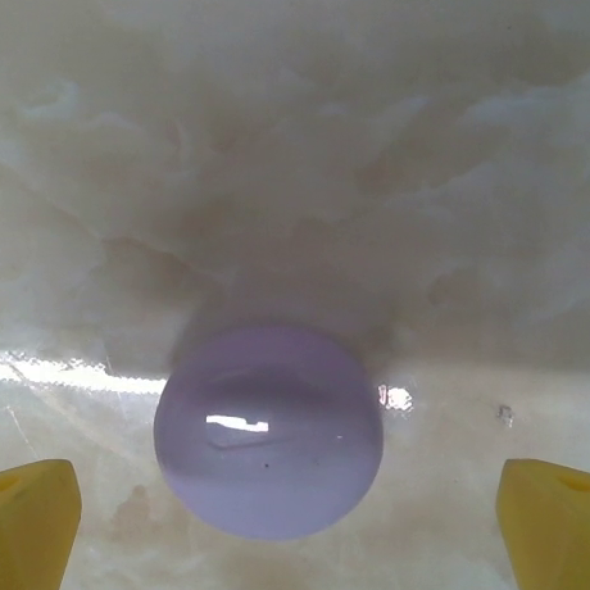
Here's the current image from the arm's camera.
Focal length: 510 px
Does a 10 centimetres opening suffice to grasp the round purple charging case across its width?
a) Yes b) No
a) Yes
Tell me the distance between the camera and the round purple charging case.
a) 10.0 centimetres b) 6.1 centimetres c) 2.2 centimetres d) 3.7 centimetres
a) 10.0 centimetres
